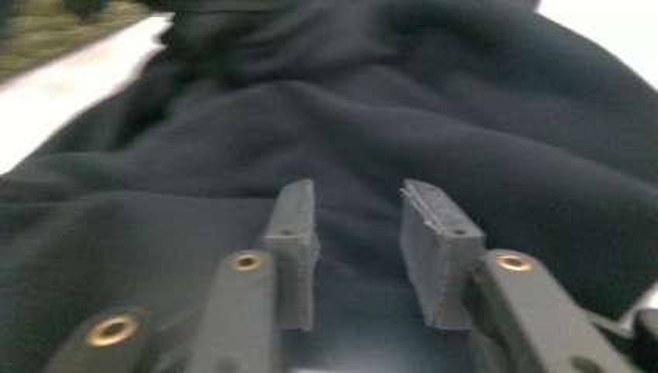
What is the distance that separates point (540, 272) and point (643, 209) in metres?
0.066

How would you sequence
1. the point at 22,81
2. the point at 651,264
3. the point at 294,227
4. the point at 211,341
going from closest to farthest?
1. the point at 211,341
2. the point at 294,227
3. the point at 651,264
4. the point at 22,81

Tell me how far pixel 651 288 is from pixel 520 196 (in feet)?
0.141

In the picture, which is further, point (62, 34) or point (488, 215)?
point (62, 34)

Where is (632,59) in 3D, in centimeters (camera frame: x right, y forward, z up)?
(17.9, 19.8, 7.4)

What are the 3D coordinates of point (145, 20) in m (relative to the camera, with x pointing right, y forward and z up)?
(-0.150, 0.274, 0.135)

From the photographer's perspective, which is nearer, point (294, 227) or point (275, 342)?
point (275, 342)

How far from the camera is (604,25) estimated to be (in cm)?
21.9

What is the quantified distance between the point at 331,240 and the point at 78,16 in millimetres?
260

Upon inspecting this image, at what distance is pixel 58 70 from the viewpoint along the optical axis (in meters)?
0.243

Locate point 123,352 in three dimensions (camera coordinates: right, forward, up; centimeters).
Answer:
(-3.2, 5.2, -2.6)

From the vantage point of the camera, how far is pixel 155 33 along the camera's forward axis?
26.3 cm

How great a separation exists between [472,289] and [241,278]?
47 mm

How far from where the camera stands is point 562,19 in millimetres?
228

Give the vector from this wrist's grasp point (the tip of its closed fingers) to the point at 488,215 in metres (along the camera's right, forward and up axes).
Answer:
(0.046, 0.003, -0.004)

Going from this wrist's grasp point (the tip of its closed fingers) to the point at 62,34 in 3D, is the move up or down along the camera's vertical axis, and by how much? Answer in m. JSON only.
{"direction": "up", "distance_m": 0.117}

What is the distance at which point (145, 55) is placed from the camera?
24.6cm

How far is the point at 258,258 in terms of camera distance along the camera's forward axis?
0.072 metres

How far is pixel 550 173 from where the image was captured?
113 millimetres

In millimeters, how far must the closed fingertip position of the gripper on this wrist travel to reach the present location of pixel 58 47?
270

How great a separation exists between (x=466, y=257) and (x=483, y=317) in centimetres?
1.2

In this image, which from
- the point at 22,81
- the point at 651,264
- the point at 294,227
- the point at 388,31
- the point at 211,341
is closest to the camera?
the point at 211,341

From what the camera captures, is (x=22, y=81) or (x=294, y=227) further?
(x=22, y=81)

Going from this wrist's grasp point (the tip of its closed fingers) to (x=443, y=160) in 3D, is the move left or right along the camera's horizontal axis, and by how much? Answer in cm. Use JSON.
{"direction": "right", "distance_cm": 3.5}

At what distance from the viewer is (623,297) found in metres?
0.102

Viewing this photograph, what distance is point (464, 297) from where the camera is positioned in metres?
0.072

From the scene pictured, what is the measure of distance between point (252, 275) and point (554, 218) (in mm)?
99
